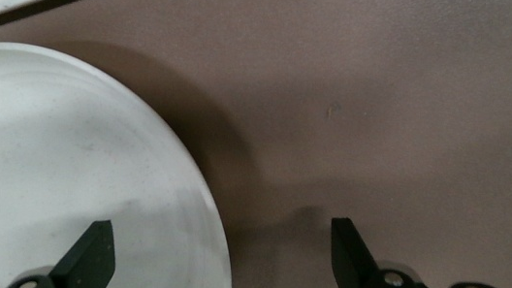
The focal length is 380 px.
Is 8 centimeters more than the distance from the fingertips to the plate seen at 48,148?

No

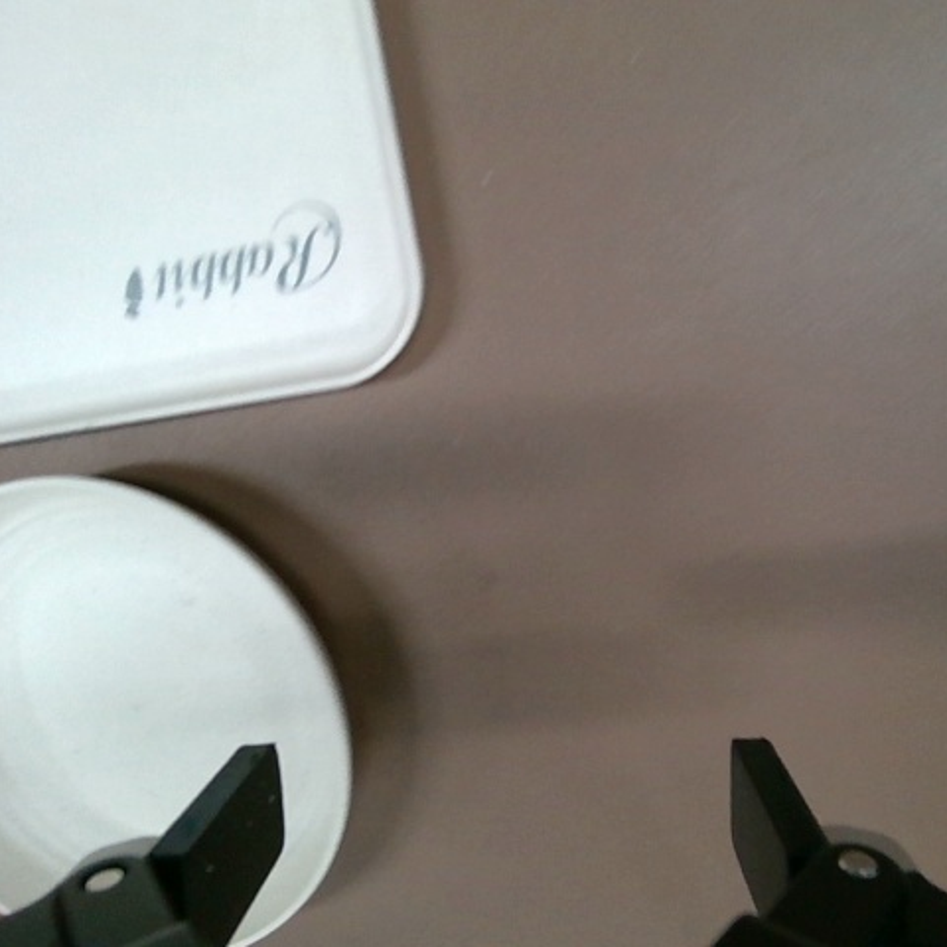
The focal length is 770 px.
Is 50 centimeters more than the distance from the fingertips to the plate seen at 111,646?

Yes

